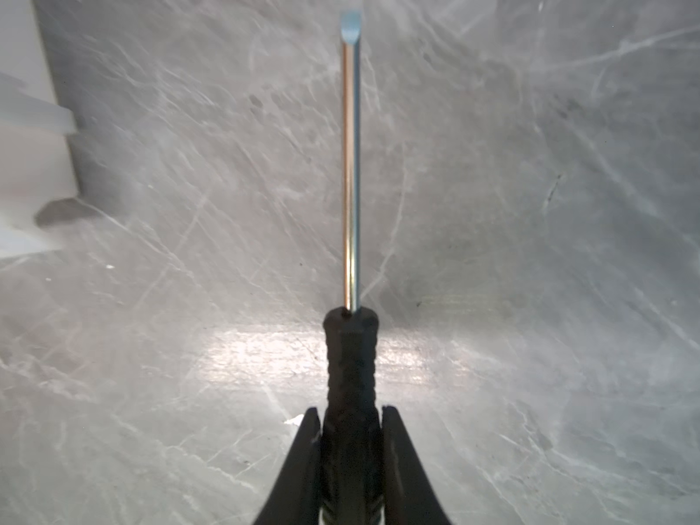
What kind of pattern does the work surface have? It has a marble-like pattern of pale veins on grey.
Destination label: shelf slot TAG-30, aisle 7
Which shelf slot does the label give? TAG-30
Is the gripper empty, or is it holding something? holding something
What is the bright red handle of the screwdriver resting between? The screwdriver's handle is black, not red, and it is between the gripper's two fingers.
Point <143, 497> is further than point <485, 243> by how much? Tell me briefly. Compared with point <485, 243>, point <143, 497> is farther from the lens by 3.3 cm.
